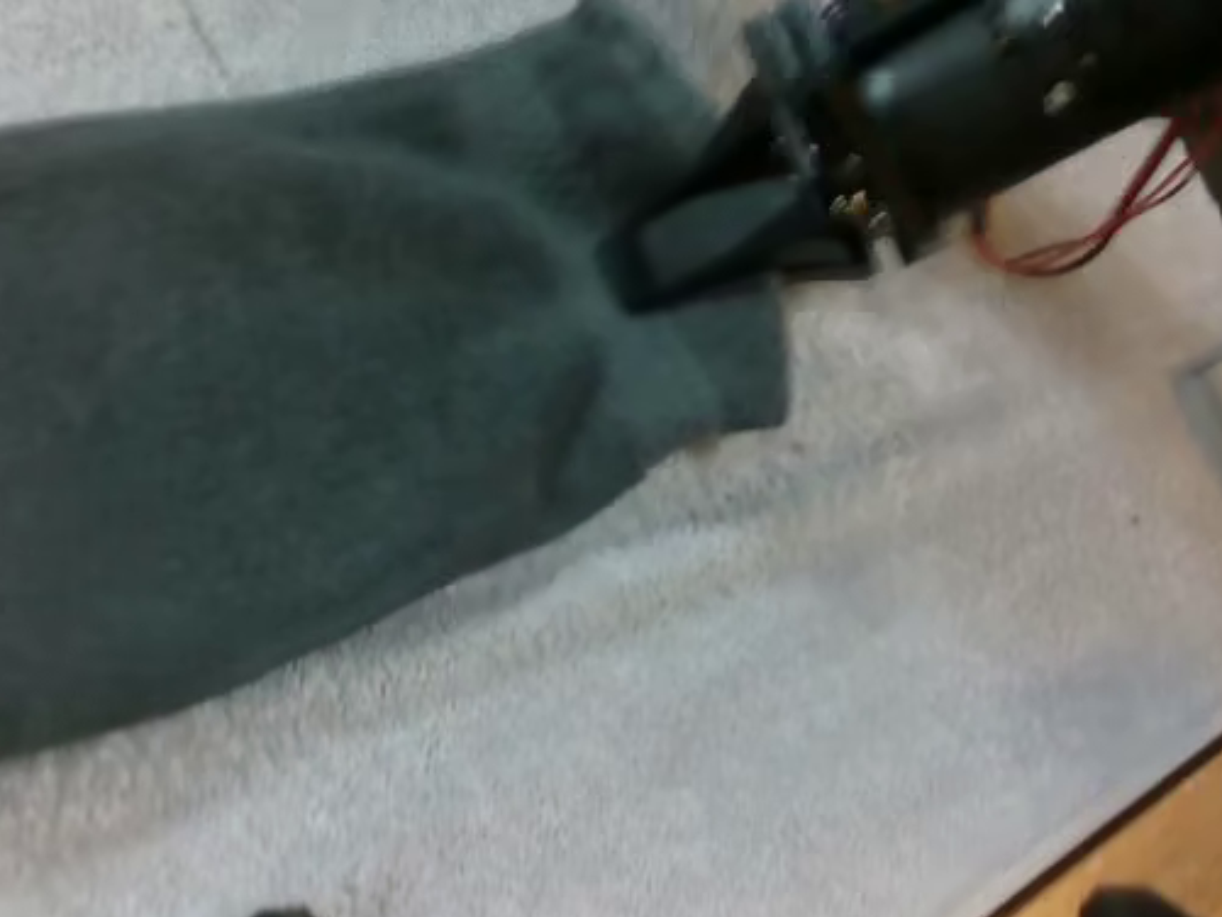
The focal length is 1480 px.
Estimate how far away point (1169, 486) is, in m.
0.57
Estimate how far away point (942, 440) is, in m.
0.51
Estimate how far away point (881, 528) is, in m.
0.48
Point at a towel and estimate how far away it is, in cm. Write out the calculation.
Position in the image: (250, 369)
Opposite edges: (232, 103), (342, 635)
Size in pixels = sqrt((342 - 232)^2 + (635 - 103)^2) = 543 px
Actual size ≈ 15.0 cm
Depth = focal length * actual size / size in pixels = 1480 * 15.0 / 543 = 40.9 cm
